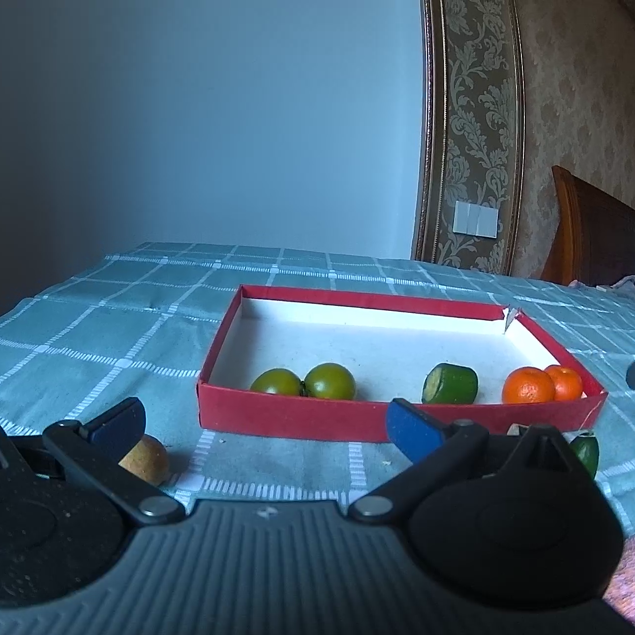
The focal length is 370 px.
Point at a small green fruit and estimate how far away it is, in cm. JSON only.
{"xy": [276, 380], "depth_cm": 21.5}
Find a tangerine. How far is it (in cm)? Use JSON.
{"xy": [527, 385], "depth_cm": 21.5}
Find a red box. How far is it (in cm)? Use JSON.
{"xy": [390, 340], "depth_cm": 34.4}
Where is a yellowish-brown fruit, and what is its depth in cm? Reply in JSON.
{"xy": [147, 458], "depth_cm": 16.2}
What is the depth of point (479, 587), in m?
0.04
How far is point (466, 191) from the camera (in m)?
0.88
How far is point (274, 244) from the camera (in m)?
0.92
